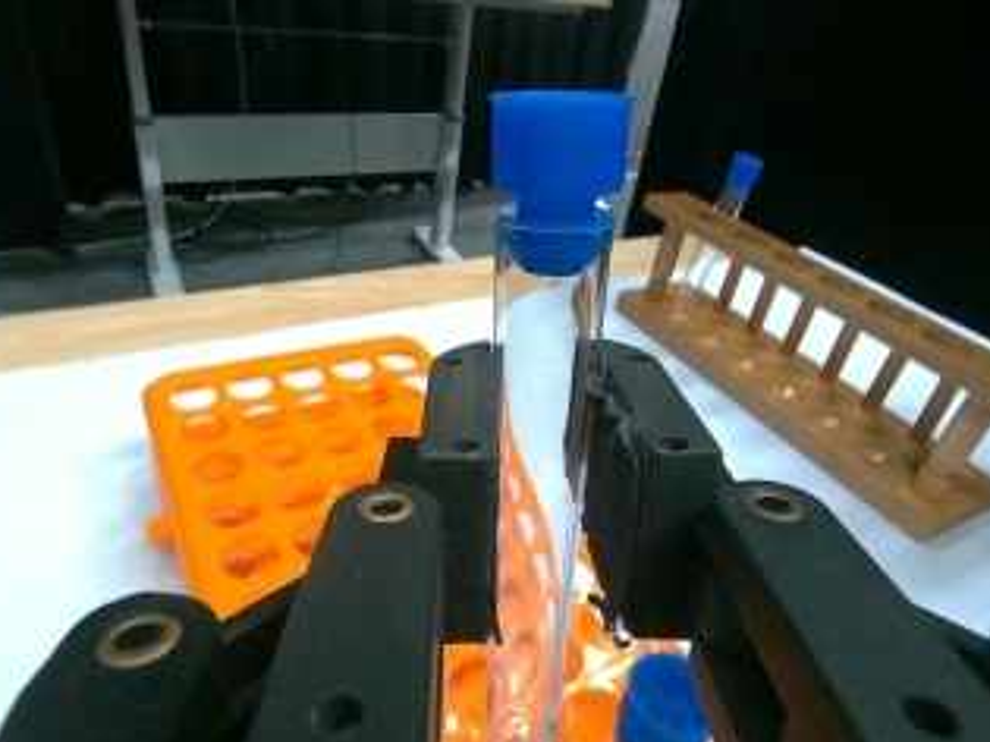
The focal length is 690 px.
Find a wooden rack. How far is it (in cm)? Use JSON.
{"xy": [906, 470], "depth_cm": 34.8}
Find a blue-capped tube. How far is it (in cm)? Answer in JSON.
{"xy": [561, 130], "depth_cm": 6.4}
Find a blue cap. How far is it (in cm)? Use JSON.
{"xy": [661, 718], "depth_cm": 11.2}
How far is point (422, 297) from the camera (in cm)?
51.5
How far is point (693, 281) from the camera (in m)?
0.52
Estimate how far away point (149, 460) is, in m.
0.31
